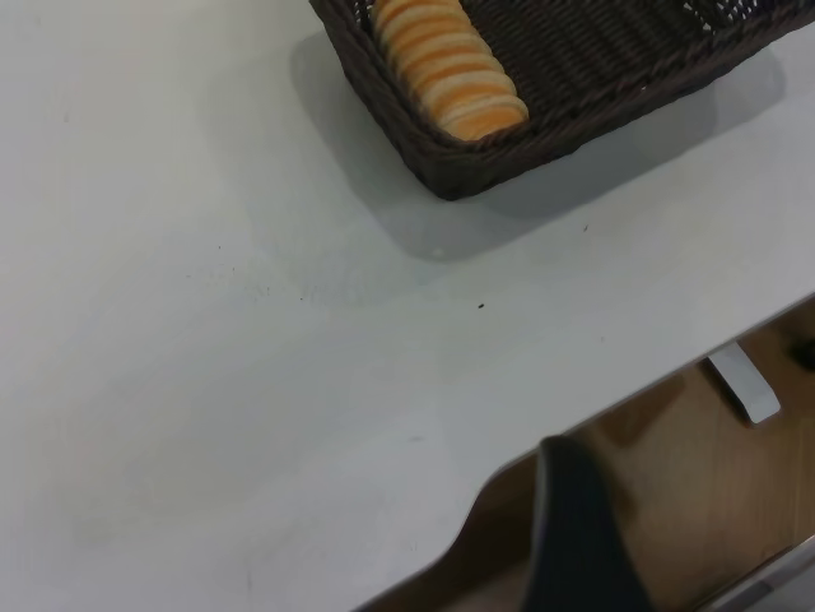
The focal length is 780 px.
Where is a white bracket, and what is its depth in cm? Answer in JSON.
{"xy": [745, 381], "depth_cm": 134.9}
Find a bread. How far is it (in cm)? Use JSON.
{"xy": [446, 64], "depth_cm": 45.6}
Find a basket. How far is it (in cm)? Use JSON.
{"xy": [433, 153], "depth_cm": 39.6}
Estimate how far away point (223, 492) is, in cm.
41.7
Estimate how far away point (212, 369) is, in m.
0.445
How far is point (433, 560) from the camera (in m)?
0.408
